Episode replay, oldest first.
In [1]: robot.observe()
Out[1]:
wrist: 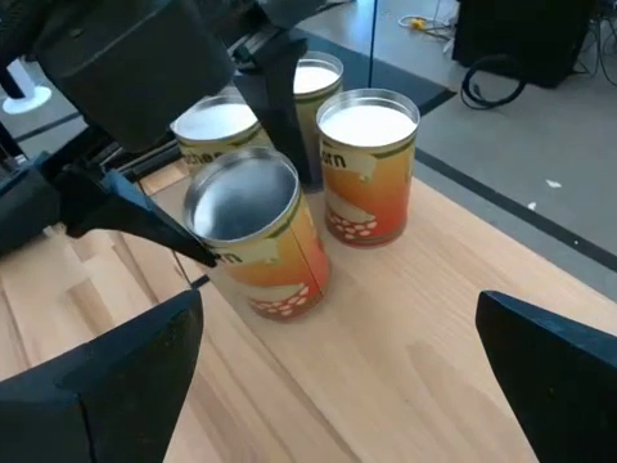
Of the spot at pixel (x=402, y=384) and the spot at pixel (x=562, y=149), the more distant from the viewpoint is the spot at pixel (x=562, y=149).
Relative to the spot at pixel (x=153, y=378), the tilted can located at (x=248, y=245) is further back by 14.3 cm.
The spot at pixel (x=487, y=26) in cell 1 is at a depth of 208.0 cm.
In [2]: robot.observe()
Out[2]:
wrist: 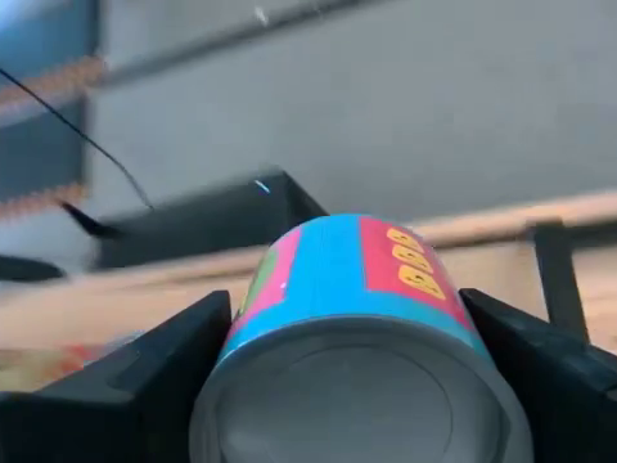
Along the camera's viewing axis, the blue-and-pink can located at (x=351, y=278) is 8.1 cm out.
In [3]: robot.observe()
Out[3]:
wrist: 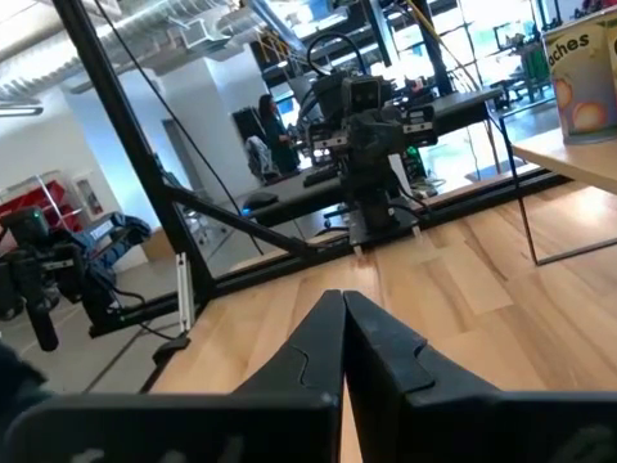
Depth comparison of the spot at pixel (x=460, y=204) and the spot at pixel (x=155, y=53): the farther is the spot at pixel (x=155, y=53).
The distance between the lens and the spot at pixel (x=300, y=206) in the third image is 117.1 cm.
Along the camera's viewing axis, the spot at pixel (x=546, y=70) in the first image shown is 207.1 cm out.
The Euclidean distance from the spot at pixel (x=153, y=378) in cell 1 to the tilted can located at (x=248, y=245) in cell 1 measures 14.5 cm.
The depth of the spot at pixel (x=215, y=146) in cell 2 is 145.8 cm.
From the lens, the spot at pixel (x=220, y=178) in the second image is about 142.4 cm away.
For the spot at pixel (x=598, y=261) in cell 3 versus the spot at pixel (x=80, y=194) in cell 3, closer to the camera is the spot at pixel (x=598, y=261) in cell 3.
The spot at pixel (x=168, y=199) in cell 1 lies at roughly 39.1 cm from the camera.
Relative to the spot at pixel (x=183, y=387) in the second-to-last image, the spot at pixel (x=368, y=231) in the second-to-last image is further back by 2.9 cm.
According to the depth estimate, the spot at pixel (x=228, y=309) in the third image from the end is 47.8 cm from the camera.
